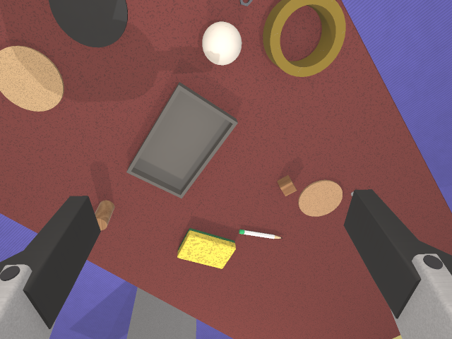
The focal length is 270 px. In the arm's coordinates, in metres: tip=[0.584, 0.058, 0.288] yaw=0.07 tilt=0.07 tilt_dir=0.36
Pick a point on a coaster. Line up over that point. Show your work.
Coaster: pixel (91, 20)
Spot straight below the gripper: (204, 62)
Gap right in the picture ≈ -0.150 m
Gap up in the picture ≈ 0.059 m
Picture right, in the arm's axes = (cos(yaw), sin(yaw)) = (cos(0.07), sin(0.07)) = (0.998, 0.070)
Picture up, in the arm's axes = (-sin(yaw), cos(yaw)) = (-0.070, 0.998)
Move = gap right × picture right + gap up × picture up = -0.150 × (0.998, 0.070) + 0.059 × (-0.070, 0.998) = (-0.154, 0.048) m
Target = tip + move = (0.584, 0.058) + (-0.154, 0.048) = (0.430, 0.106) m
Distance to move = √((-0.154)² + 0.048²) = 0.161 m
Lined up before the move (within 0.02 m)? 0.161 ≥ 0.02, so no
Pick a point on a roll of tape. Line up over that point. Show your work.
Roll of tape: pixel (324, 46)
Spot straight below the gripper: (204, 62)
Gap right in the picture ≈ 0.175 m
Gap up in the picture ≈ 0.020 m
Picture right, in the arm's axes = (cos(yaw), sin(yaw)) = (cos(0.07), sin(0.07)) = (0.998, 0.070)
Picture up, in the arm's axes = (-sin(yaw), cos(yaw)) = (-0.070, 0.998)
Move = gap right × picture right + gap up × picture up = 0.175 × (0.998, 0.070) + 0.020 × (-0.070, 0.998) = (0.173, 0.032) m
Target = tip + move = (0.584, 0.058) + (0.173, 0.032) = (0.757, 0.090) m
Distance to move = √(0.173² + 0.032²) = 0.176 m
Lined up before the move (within 0.02 m)? 0.176 ≥ 0.02, so no
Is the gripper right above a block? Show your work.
Block: pixel (287, 186)
Spot straight below the gripper: (204, 62)
Gap right in the picture ≈ 0.145 m
Gap up in the picture ≈ -0.224 m
Picture right, in the arm's axes = (cos(yaw), sin(yaw)) = (cos(0.07), sin(0.07)) = (0.998, 0.070)
Picture up, in the arm's axes = (-sin(yaw), cos(yaw)) = (-0.070, 0.998)
Move = gap right × picture right + gap up × picture up = 0.145 × (0.998, 0.070) + (-0.224) × (-0.070, 0.998) = (0.160, -0.213) m
Target = tip + move = (0.584, 0.058) + (0.160, -0.213) = (0.744, -0.155) m
Distance to move = √(0.160² + (-0.213)²) = 0.266 m
Lined up (within 0.02 m)? 0.266 ≥ 0.02, so no
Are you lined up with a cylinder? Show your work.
Cylinder: pixel (104, 213)
Spot straight below the gripper: (204, 62)
Gap right in the picture ≈ -0.198 m
Gap up in the picture ≈ -0.251 m
Picture right, in the arm's axes = (cos(yaw), sin(yaw)) = (cos(0.07), sin(0.07)) = (0.998, 0.070)
Picture up, in the arm's axes = (-sin(yaw), cos(yaw)) = (-0.070, 0.998)
Move = gap right × picture right + gap up × picture up = -0.198 × (0.998, 0.070) + (-0.251) × (-0.070, 0.998) = (-0.180, -0.264) m
Target = tip + move = (0.584, 0.058) + (-0.180, -0.264) = (0.404, -0.206) m
Distance to move = √((-0.180)² + (-0.264)²) = 0.320 m
Lined up (within 0.02 m)? 0.320 ≥ 0.02, so no
